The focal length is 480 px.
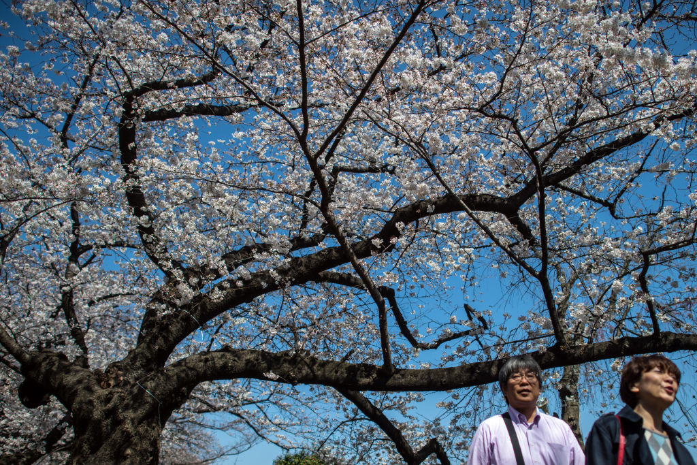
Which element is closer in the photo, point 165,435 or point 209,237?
point 209,237

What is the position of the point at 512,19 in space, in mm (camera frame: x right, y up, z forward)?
(1482, 1928, 4309)

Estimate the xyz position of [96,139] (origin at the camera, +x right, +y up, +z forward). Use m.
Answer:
(-3.24, 1.20, 6.11)

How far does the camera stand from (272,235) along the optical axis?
5555 millimetres

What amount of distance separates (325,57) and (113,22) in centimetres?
293

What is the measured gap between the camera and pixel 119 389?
14.9ft

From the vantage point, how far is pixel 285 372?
4457mm

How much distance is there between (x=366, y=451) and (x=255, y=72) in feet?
16.6

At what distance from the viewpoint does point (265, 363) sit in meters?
4.55

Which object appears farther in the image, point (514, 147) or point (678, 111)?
point (514, 147)

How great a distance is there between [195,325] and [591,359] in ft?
12.5

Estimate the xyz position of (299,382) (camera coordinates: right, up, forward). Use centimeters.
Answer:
(-46, -140, 445)

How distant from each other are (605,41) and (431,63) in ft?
5.47

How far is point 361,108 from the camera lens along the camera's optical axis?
3996 mm

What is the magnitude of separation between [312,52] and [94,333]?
6005 mm

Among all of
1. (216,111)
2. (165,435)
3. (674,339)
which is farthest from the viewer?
(165,435)

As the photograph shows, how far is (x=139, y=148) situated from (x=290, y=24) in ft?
10.1

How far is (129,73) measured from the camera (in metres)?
6.30

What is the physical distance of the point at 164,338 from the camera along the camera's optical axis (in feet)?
16.4

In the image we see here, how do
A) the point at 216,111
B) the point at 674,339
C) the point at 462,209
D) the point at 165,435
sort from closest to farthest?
the point at 674,339 → the point at 462,209 → the point at 216,111 → the point at 165,435

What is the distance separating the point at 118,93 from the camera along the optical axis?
20.3ft

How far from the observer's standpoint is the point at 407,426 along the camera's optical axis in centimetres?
724

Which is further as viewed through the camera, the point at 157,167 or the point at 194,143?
the point at 194,143
